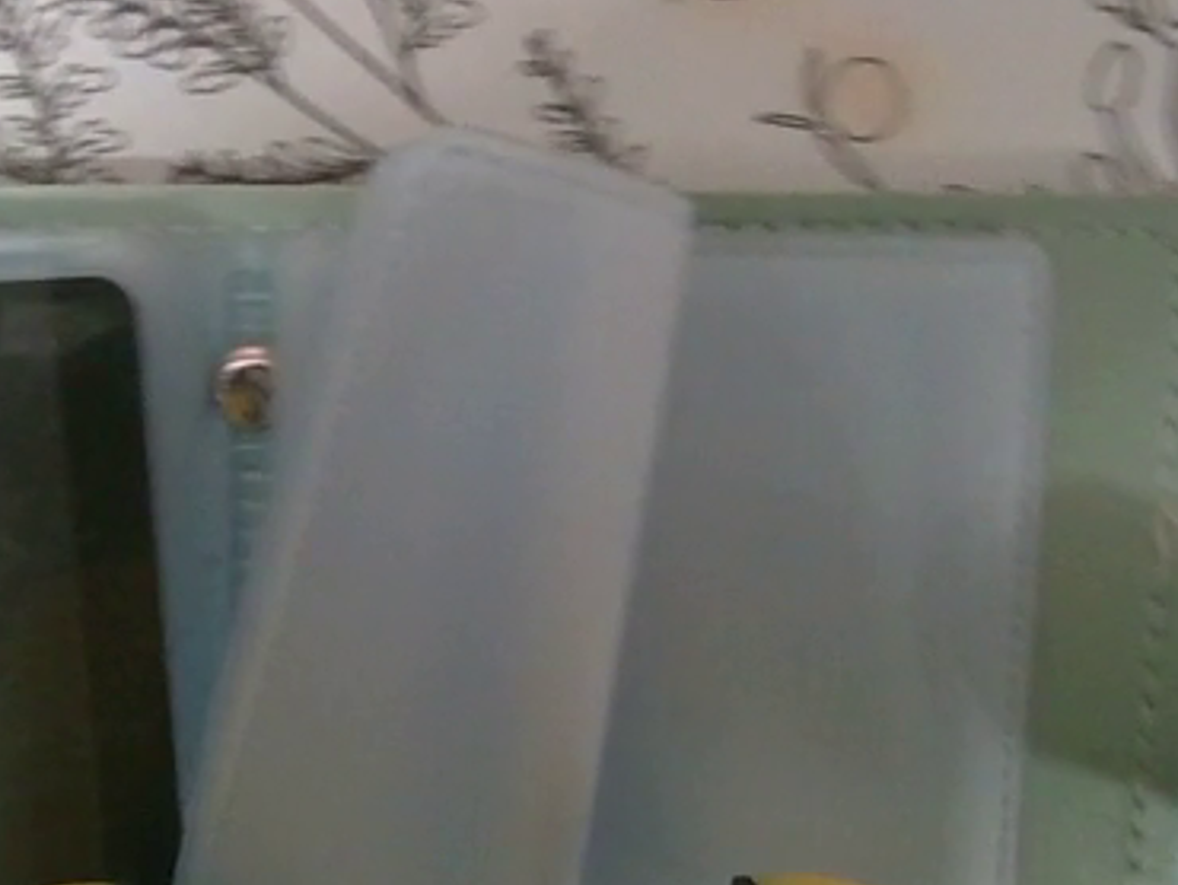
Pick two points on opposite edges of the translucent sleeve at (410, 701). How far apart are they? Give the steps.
Physical span ≈ 3.1 cm
Opposite edges: (226, 669), (602, 736)
Span in pixels = √((602 − 226)² + (736 − 669)²) = 382 px
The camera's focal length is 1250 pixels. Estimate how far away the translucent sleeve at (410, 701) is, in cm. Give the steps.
Depth = focal length × physical span / span in pixels = 1250 × 3.1 / 382 = 10.1 cm
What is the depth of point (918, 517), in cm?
10.6
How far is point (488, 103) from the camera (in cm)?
10.2
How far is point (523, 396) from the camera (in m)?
0.099
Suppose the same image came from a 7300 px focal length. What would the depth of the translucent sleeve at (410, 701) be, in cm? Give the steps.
Depth = focal length × physical span / span in pixels = 7300 × 3.1 / 382 = 59.2 cm
